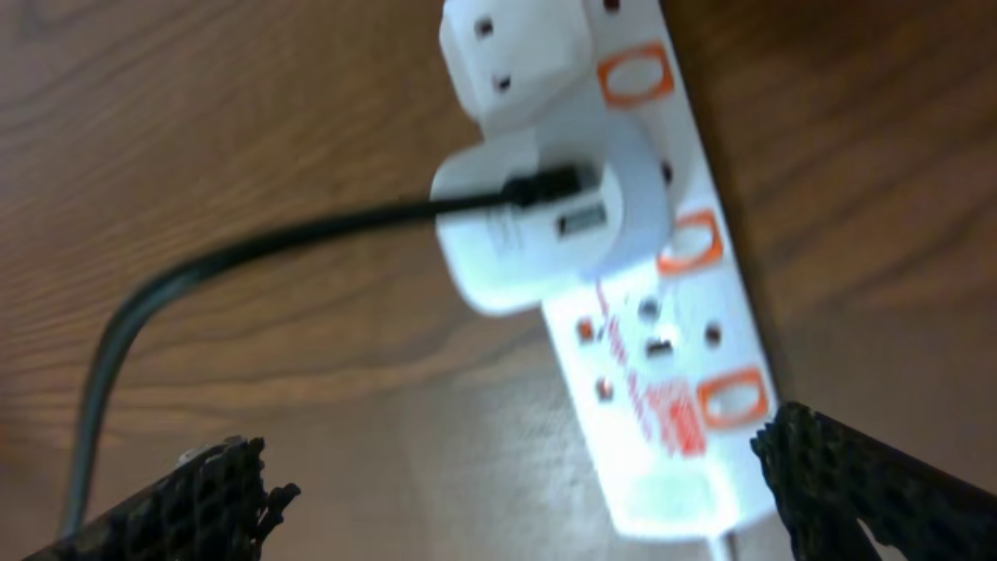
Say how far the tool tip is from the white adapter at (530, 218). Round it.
about 7 cm

